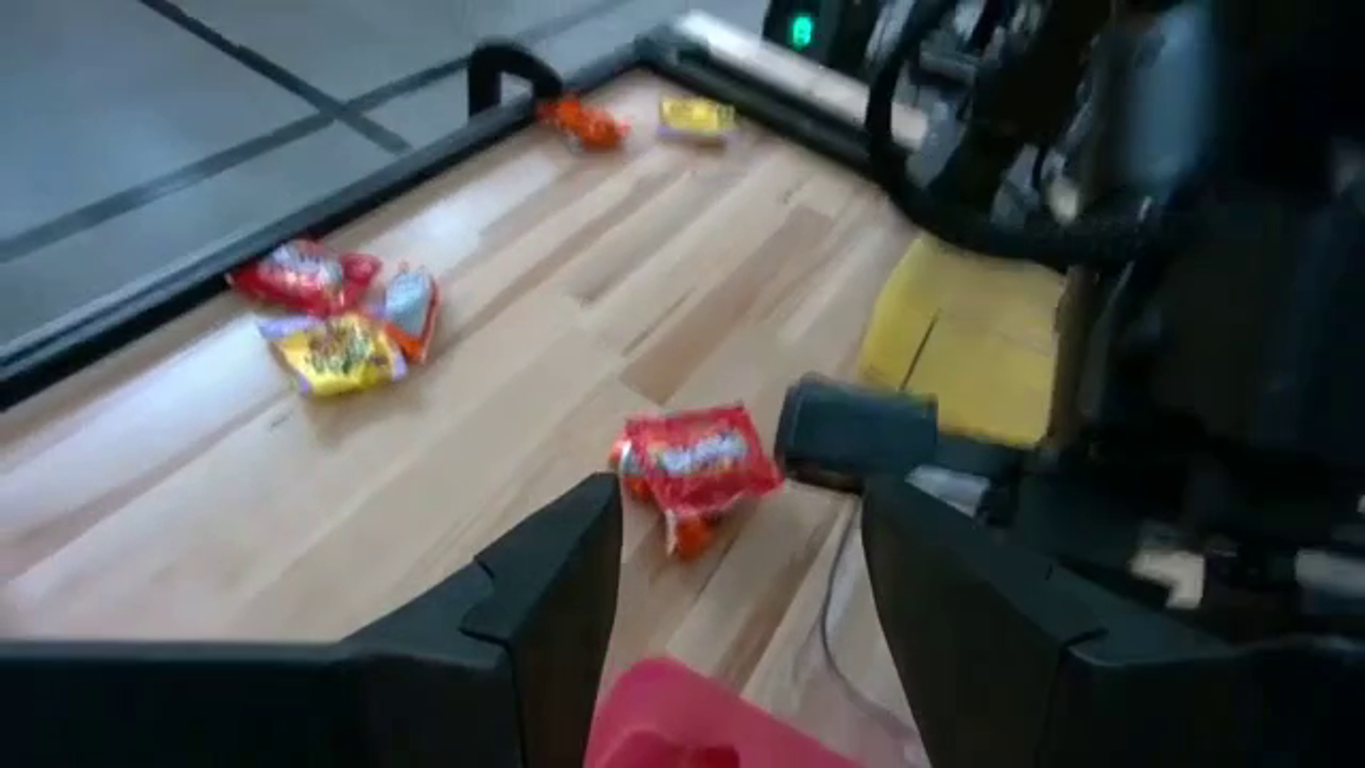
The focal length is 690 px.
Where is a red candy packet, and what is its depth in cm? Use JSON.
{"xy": [310, 278], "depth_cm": 44.5}
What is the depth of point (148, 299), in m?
0.42
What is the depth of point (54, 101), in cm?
191.7
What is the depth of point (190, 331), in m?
0.42
